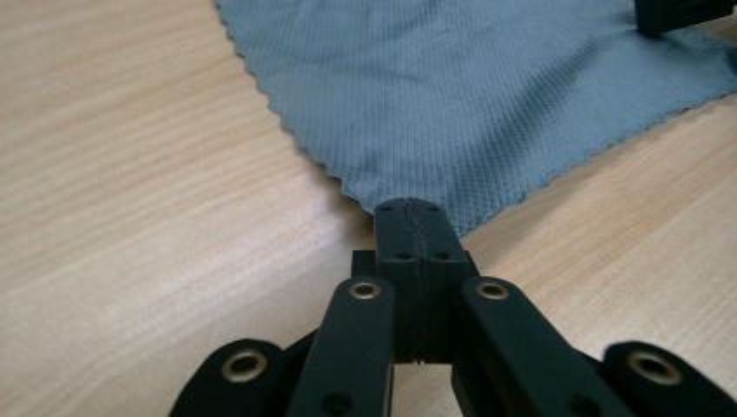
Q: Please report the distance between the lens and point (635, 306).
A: 13.6 centimetres from the camera.
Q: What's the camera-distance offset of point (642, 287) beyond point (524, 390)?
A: By about 9.1 centimetres.
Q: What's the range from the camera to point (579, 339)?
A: 12.9 centimetres from the camera.
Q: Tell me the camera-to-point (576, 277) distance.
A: The depth is 14.0 centimetres.
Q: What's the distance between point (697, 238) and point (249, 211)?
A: That's roughly 17.9 centimetres.
